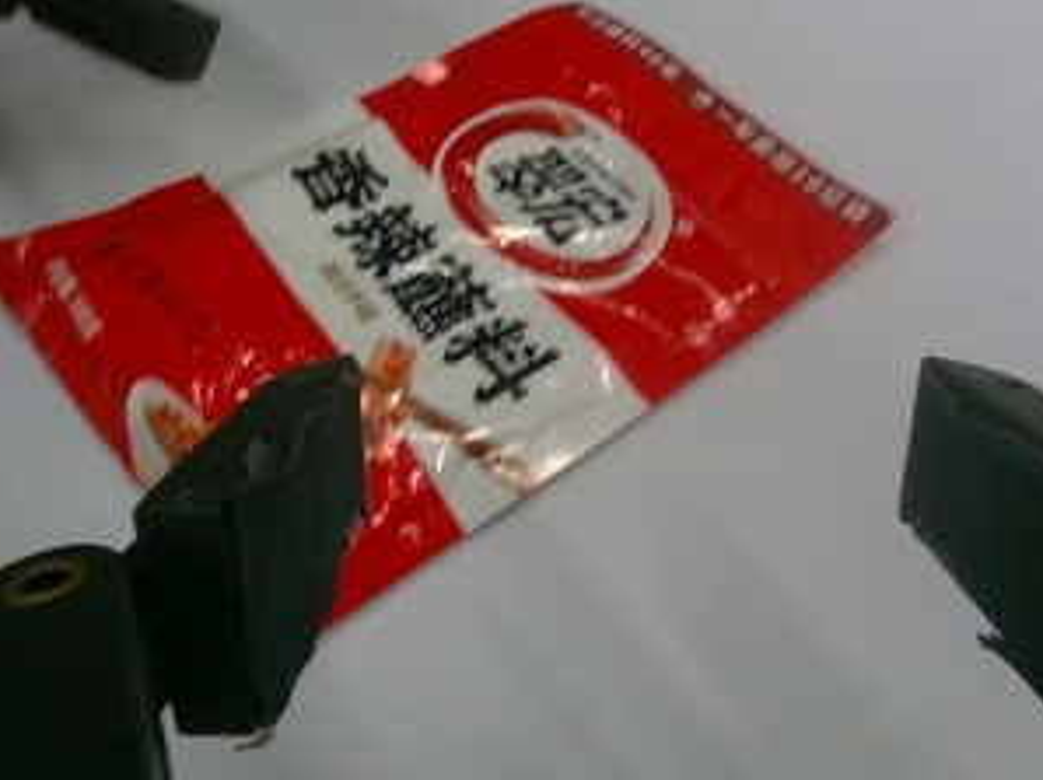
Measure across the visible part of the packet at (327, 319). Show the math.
Real size ≈ 21.7 cm
Endpoints: (123, 456), (694, 76)
Size in the image = √((694 - 123)² + (456 - 76)²) = 686 px
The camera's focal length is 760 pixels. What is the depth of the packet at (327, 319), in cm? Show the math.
Depth = focal length · real size / size in the image = 760 · 21.7 / 686 = 24.0 cm
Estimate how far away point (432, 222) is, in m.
0.23
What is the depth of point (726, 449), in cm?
20.3
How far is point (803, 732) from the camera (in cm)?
16.8
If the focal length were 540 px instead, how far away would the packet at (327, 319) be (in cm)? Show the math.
Depth = focal length · real size / size in the image = 540 · 21.7 / 686 = 17.1 cm
